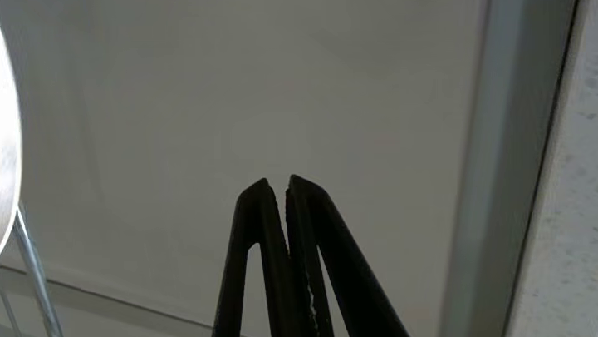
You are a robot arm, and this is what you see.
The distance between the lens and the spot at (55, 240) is 39 cm.
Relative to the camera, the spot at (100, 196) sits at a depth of 35 cm.
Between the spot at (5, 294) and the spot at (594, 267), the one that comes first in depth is the spot at (594, 267).
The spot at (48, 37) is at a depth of 31 cm.
